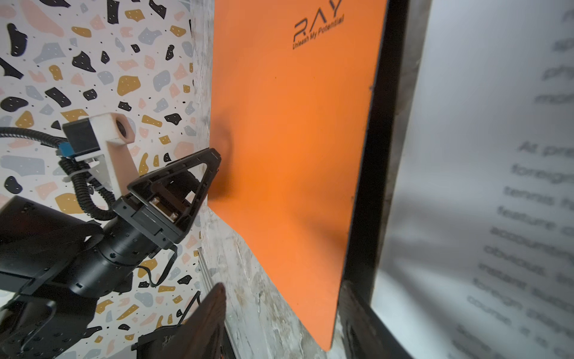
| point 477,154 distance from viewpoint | 6.7 centimeters |
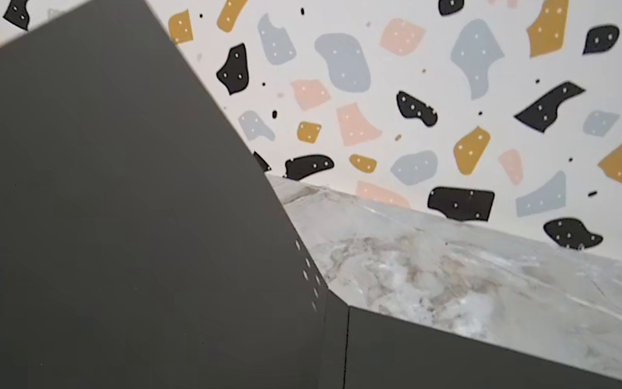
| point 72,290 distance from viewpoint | 12.8 centimeters |
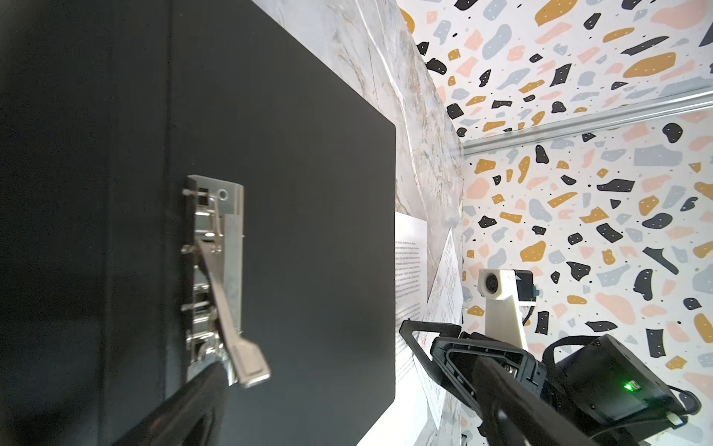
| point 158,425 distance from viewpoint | 6.3 centimeters |
